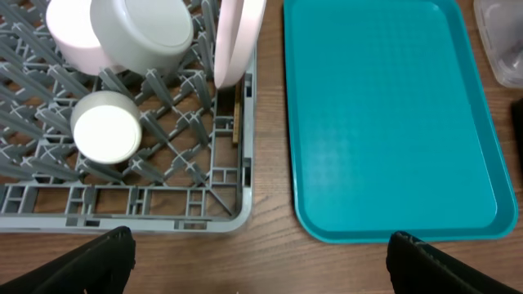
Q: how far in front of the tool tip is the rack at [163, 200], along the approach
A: 204 mm
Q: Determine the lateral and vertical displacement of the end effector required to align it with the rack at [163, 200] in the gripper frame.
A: left 126 mm, down 138 mm
